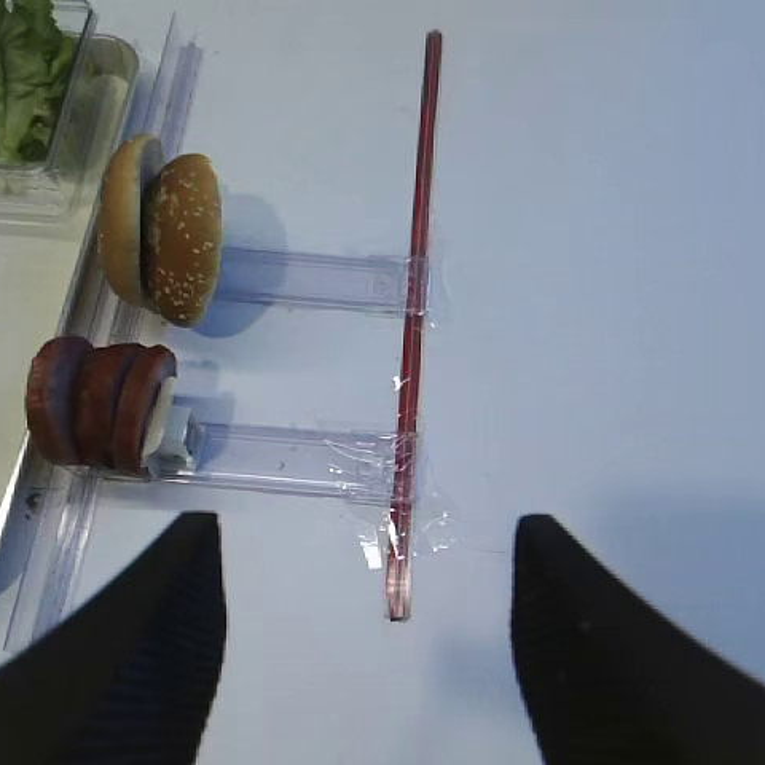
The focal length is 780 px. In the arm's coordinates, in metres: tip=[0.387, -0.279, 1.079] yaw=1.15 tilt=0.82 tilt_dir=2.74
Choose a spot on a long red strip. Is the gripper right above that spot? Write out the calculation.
Long red strip: pixel (402, 502)
Where the gripper would land: (375, 677)
Gap right in the picture ~ 0.015 m
Gap up in the picture ~ 0.084 m
Picture right, in the arm's axes = (cos(yaw), sin(yaw)) = (cos(1.15), sin(1.15)) = (0.408, 0.913)
Picture up, in the arm's axes = (-sin(yaw), cos(yaw)) = (-0.913, 0.408)
Move = gap right * picture right + gap up * picture up = 0.015 * (0.408, 0.913) + 0.084 * (-0.913, 0.408) = (-0.071, 0.048) m
Target = tip + move = (0.387, -0.279) + (-0.071, 0.048) = (0.316, -0.231) m
Length of the move = sqrt((-0.071)**2 + 0.048**2) = 0.086 m
Lined up (within 0.02 m)? 0.086 >= 0.02, so no
